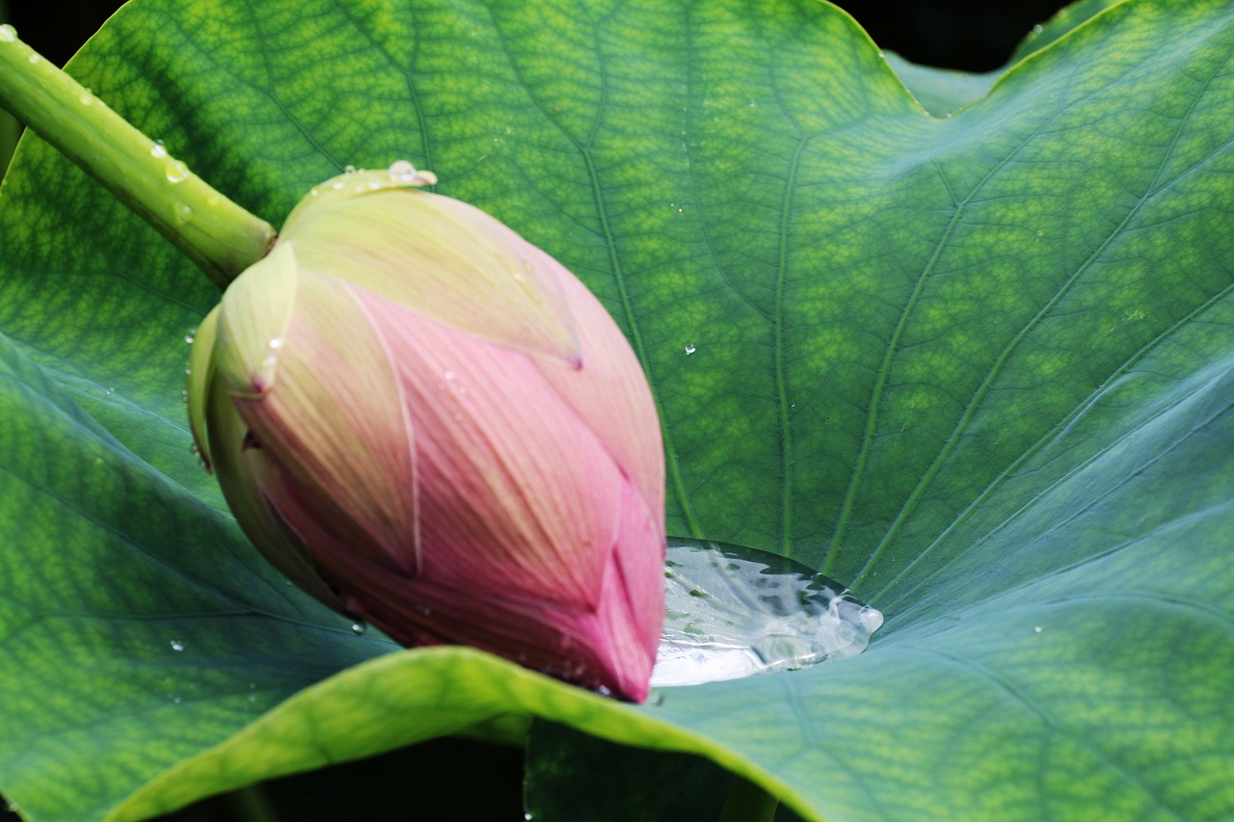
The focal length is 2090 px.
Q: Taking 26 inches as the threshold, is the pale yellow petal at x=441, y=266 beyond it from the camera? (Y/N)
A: N.
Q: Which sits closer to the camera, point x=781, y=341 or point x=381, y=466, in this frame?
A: point x=381, y=466
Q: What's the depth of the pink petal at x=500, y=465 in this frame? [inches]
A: 15.0
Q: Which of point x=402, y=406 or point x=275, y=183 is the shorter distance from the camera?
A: point x=402, y=406
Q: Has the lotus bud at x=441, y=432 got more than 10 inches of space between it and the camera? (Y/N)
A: Y.
